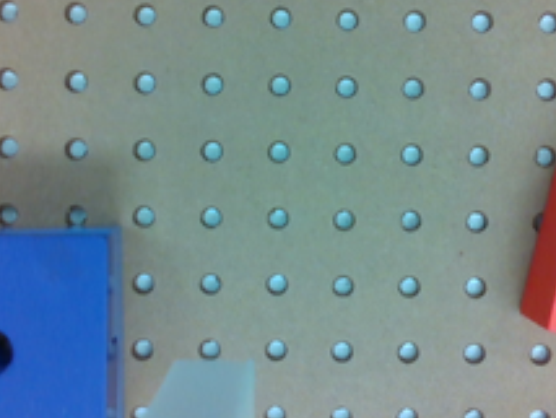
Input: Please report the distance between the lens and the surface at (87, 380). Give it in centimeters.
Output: 27.7 centimeters
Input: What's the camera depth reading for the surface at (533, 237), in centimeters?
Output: 30.4 centimeters
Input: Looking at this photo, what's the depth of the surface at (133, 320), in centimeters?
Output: 30.6 centimeters
